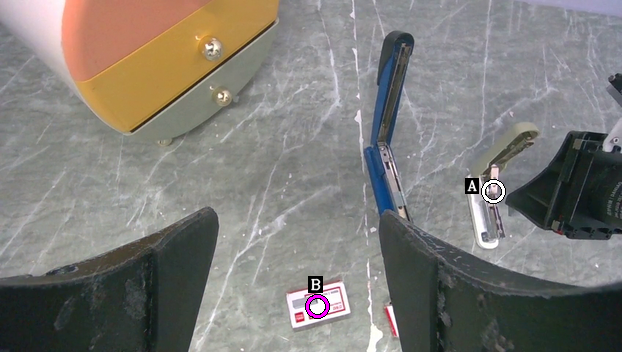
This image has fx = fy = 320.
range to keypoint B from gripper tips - 245 mm
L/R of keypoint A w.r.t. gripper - right
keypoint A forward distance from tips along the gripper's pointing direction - 173 mm
